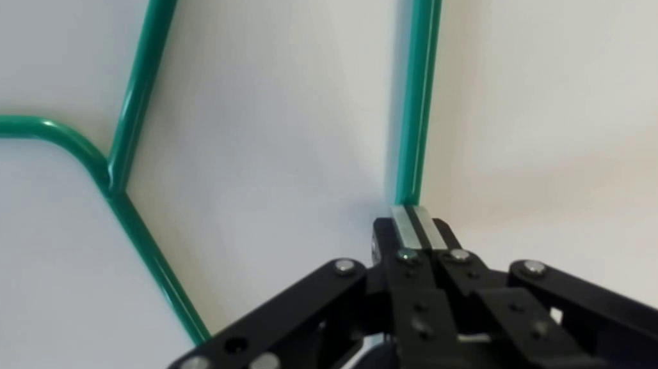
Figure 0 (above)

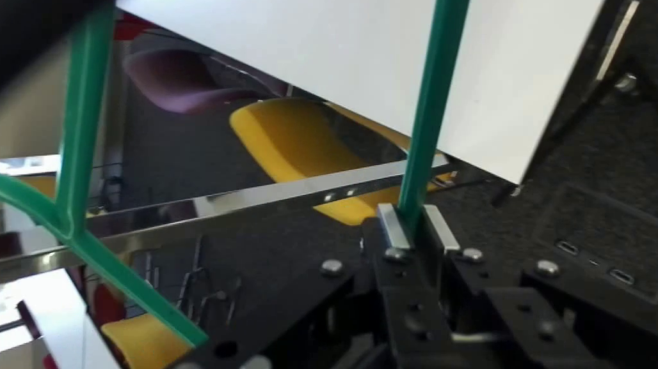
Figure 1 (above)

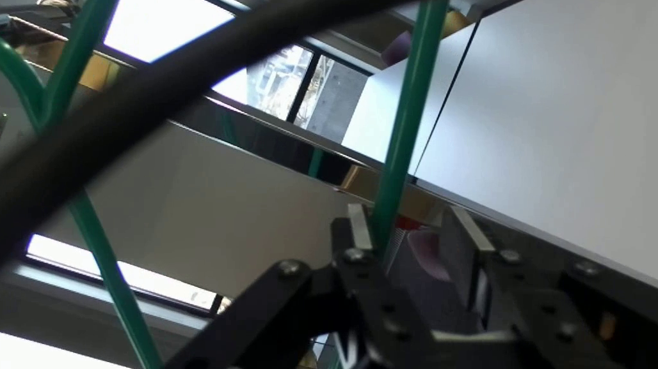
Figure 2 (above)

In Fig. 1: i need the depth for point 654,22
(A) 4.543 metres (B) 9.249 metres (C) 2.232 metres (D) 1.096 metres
(D)
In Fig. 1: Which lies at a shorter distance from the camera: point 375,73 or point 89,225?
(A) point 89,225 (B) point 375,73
(A)
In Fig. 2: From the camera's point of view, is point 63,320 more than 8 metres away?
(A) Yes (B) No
(B)
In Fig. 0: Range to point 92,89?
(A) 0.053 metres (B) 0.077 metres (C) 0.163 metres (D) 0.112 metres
(C)
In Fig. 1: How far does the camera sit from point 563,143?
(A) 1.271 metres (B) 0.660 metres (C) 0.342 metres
(A)
